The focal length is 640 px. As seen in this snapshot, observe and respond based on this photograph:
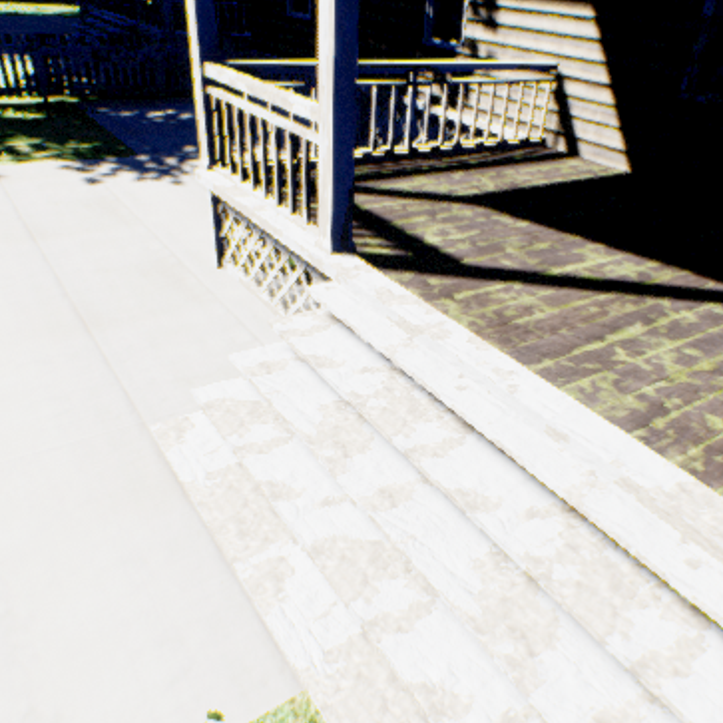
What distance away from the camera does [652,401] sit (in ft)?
11.5

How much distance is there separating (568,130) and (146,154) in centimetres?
703

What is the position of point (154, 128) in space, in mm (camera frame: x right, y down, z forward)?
(-4017, -4572, 13057)

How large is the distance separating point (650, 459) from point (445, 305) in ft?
6.31

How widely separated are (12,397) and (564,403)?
13.5 feet

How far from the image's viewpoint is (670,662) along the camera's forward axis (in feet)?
7.67

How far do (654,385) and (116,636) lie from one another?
3.25 m

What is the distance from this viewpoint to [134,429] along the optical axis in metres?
4.76

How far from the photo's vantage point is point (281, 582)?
3.37 meters

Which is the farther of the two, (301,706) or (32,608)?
(32,608)

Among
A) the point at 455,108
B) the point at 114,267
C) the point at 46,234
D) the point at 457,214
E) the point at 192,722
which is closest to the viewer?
the point at 192,722

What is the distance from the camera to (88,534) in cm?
387

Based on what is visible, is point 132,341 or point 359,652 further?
point 132,341

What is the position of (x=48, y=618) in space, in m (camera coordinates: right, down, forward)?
(-1.60, 1.33, 3.37)

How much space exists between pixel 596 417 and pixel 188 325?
4114mm

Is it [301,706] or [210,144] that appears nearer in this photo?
[301,706]

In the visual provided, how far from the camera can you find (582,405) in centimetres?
331

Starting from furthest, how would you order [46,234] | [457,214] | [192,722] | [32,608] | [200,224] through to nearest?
[200,224] → [46,234] → [457,214] → [32,608] → [192,722]

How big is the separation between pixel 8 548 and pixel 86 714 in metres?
1.24

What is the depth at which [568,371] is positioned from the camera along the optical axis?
148 inches

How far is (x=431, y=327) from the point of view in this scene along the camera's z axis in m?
4.00

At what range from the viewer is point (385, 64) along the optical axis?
7310 mm

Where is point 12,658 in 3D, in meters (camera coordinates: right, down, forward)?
(-1.67, 1.44, 3.18)
